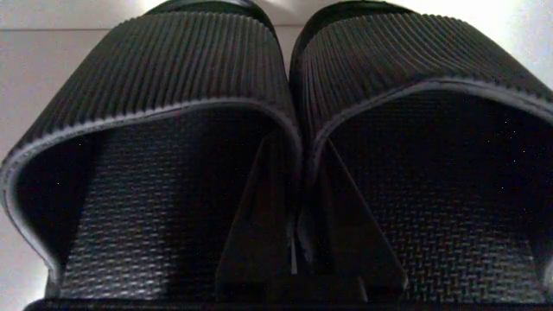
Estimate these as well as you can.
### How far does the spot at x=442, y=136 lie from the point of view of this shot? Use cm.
13.9

